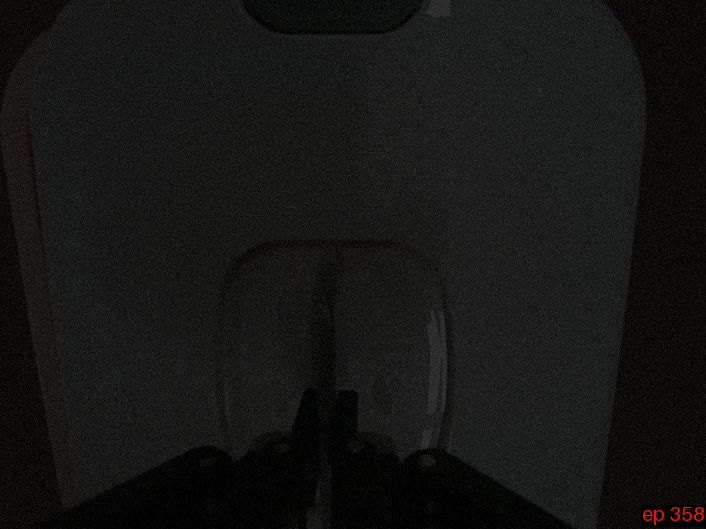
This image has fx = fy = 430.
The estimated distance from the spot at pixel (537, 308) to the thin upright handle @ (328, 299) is 85 mm.
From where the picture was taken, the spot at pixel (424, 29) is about 150 mm away.
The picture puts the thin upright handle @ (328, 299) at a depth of 167 mm.
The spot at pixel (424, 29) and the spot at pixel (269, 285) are 111 mm apart.
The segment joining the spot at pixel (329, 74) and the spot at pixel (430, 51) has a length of 37 mm.
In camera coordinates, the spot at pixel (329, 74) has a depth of 152 mm.
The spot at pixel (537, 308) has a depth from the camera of 172 mm.
